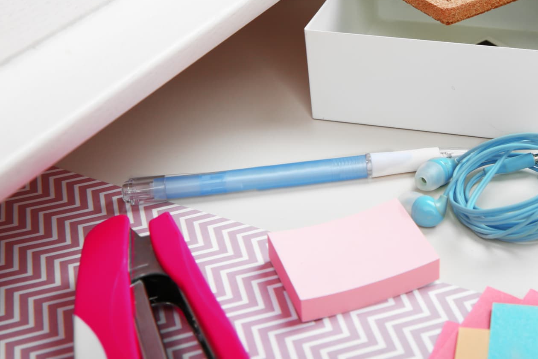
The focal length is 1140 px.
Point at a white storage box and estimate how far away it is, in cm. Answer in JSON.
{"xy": [437, 61], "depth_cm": 49.2}
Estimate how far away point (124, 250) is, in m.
0.42
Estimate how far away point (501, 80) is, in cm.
48.8
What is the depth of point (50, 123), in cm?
38.9
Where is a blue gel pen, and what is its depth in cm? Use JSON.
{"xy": [278, 176], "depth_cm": 47.6}
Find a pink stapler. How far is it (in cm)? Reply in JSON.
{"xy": [139, 288], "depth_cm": 40.8}
